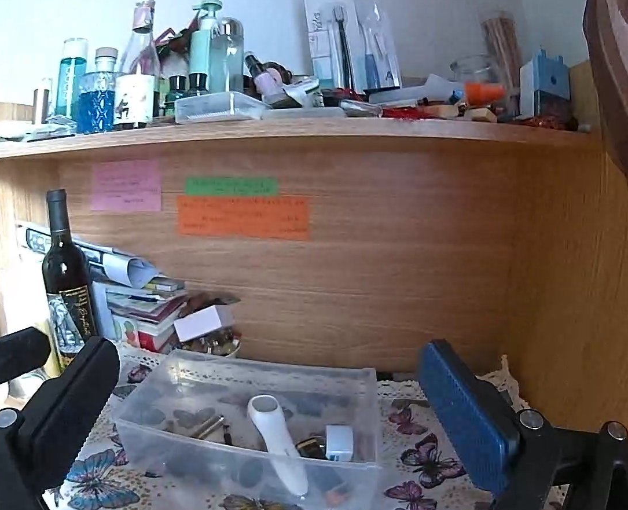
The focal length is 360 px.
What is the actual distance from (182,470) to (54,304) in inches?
10.58

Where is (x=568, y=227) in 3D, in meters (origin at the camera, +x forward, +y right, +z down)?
(0.328, 0.289, -0.027)

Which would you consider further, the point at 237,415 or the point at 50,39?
the point at 50,39

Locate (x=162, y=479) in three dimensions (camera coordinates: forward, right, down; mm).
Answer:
(290, -146, 233)

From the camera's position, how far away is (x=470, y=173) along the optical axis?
0.475 m

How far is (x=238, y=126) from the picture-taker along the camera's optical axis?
28.2cm

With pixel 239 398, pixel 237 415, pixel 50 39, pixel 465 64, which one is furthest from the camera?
pixel 50 39

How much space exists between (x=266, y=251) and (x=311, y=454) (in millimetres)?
305

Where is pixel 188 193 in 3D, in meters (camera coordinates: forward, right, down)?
(0.523, -0.192, -0.096)

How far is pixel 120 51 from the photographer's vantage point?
492 mm

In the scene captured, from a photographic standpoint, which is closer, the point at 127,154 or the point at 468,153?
the point at 468,153

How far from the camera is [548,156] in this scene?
14.30 inches

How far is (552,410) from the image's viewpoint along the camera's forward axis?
31.2 centimetres

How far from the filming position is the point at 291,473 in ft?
0.883

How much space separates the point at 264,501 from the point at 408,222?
39.9 centimetres

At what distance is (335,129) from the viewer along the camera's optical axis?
0.279 m

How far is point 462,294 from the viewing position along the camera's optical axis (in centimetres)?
51.5

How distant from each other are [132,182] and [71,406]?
0.538 metres

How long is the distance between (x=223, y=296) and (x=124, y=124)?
0.314 meters

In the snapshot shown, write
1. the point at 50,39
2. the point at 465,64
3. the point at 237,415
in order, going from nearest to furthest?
1. the point at 465,64
2. the point at 237,415
3. the point at 50,39

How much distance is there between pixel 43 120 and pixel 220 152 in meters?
0.266

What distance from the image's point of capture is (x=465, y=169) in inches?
18.68

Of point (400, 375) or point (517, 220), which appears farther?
point (400, 375)
